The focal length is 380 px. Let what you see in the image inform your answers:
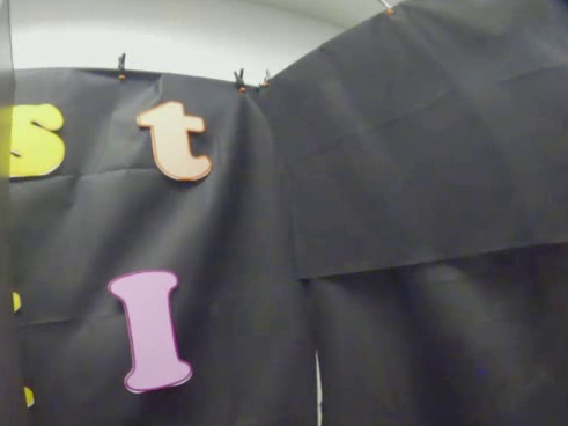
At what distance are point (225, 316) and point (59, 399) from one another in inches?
17.58

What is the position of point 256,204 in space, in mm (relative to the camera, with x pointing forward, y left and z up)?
(1016, 74, 26)

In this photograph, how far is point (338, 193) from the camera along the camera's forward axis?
95.7cm

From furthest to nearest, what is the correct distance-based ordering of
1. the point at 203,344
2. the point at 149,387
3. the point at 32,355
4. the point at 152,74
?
the point at 152,74 → the point at 203,344 → the point at 149,387 → the point at 32,355

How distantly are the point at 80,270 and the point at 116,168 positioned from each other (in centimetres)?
30.2

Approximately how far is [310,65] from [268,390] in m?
1.05

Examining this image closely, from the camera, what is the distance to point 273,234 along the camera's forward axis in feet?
3.28

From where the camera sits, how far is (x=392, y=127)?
866 millimetres

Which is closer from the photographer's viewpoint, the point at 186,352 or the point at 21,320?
the point at 21,320

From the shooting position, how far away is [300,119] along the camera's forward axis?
1079 mm

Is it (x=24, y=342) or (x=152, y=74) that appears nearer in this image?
(x=24, y=342)

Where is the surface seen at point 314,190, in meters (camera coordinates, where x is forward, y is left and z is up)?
(1.013, -0.084, 0.070)

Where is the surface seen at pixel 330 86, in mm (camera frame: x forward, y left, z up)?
(1017, -161, 410)

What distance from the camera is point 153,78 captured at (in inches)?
41.34

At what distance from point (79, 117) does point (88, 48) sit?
0.36 meters

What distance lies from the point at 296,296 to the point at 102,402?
1.870 feet

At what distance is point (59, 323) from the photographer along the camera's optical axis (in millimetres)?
630

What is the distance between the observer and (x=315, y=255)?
0.97m

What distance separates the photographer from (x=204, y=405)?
0.75m

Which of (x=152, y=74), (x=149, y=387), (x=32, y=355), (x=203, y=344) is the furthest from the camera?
(x=152, y=74)

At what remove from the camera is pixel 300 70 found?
3.644ft

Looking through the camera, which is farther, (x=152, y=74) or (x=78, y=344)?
(x=152, y=74)

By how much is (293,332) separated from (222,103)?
0.79 m
